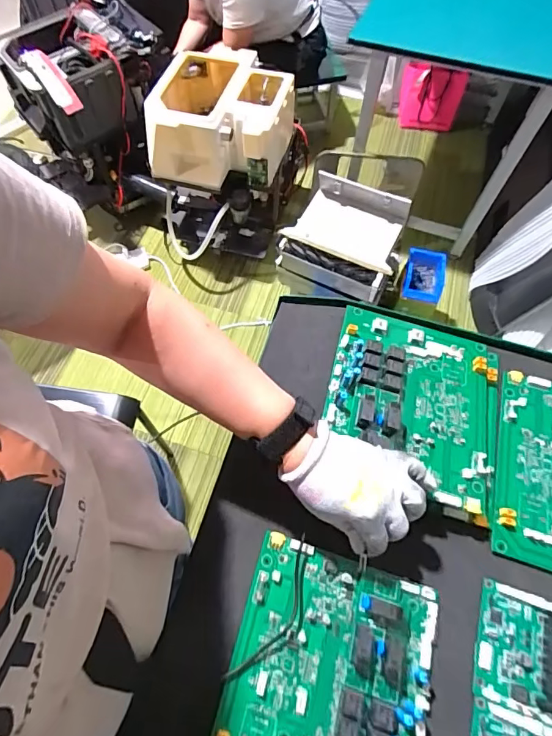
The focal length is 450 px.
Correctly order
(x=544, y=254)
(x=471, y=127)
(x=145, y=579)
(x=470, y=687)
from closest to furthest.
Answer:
(x=145, y=579) < (x=470, y=687) < (x=544, y=254) < (x=471, y=127)

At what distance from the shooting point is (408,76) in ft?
5.608

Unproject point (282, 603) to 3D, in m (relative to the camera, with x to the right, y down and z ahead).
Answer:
(0.004, 0.219, 0.454)

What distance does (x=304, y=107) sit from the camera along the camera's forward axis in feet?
6.266

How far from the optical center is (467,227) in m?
1.512

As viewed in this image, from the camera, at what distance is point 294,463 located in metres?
0.409

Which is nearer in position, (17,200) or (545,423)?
(17,200)

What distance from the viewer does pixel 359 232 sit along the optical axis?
3.969 ft

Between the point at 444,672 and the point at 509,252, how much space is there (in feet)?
4.182

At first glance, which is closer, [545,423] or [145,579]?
[145,579]

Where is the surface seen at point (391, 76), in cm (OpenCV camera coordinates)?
(47.0, -119.8, 173.4)

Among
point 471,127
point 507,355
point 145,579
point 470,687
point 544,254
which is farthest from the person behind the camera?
point 471,127

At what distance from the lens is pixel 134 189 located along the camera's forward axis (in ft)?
5.094

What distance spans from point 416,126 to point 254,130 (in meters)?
1.089

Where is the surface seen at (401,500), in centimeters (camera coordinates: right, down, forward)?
(11.0, 11.4, 42.3)

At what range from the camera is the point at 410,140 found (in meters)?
1.952

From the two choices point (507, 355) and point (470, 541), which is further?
point (507, 355)

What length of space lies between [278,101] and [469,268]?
88.2cm

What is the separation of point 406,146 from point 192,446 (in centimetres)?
164.2

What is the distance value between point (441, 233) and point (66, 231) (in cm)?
158.4

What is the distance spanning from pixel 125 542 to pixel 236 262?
4.435ft

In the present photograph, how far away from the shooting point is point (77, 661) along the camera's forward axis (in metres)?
0.302

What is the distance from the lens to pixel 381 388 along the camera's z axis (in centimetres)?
50.6
